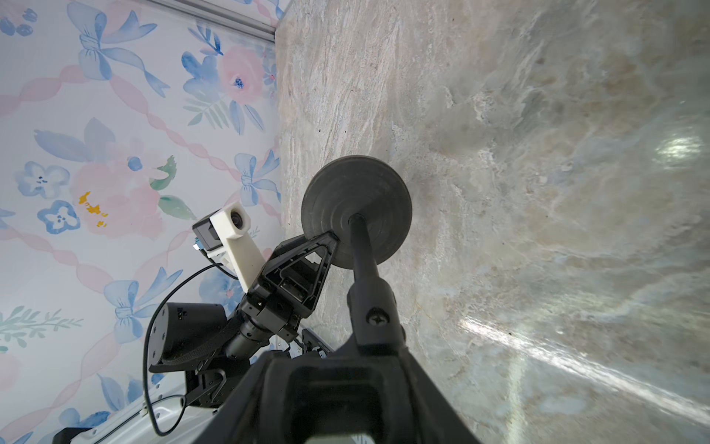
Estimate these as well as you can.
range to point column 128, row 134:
57.1 centimeters
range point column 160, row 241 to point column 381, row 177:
62.5 centimeters
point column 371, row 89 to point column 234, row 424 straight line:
39.4 centimeters
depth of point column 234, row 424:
5.8 centimeters
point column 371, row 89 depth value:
37.1 centimeters
